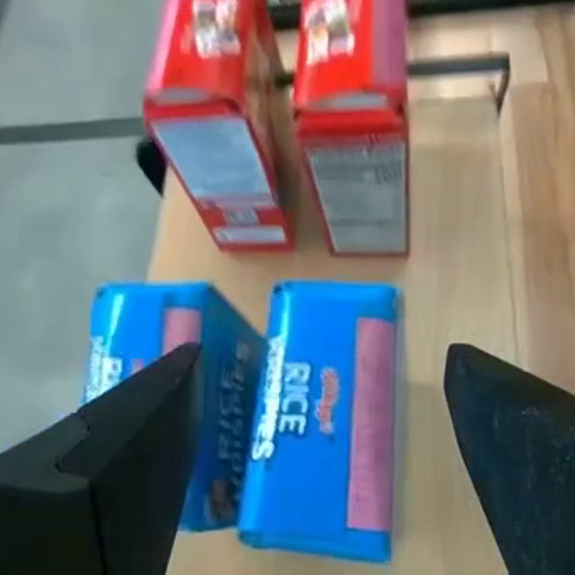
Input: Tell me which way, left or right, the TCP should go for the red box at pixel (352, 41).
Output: Right
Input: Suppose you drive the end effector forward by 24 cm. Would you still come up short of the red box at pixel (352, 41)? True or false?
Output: False
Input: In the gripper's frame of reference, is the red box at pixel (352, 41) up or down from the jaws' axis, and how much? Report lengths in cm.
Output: 6.7 cm up
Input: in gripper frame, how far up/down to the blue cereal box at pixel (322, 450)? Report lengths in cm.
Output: 3.5 cm down
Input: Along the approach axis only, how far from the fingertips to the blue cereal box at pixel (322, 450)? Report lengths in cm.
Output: 2.1 cm
